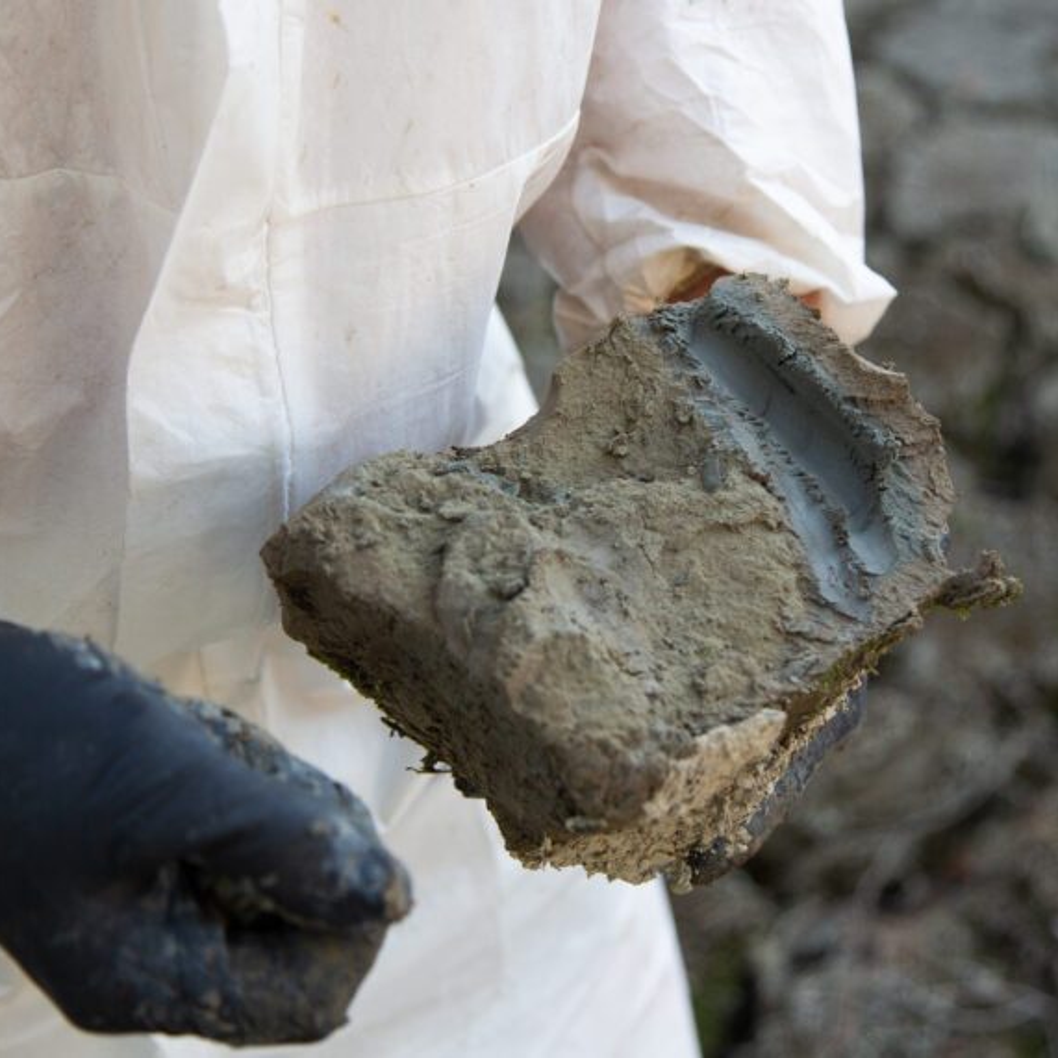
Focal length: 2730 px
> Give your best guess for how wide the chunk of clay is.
144 mm.
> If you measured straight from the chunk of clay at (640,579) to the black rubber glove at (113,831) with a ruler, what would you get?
177 mm.
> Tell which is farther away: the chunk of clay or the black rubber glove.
The chunk of clay.
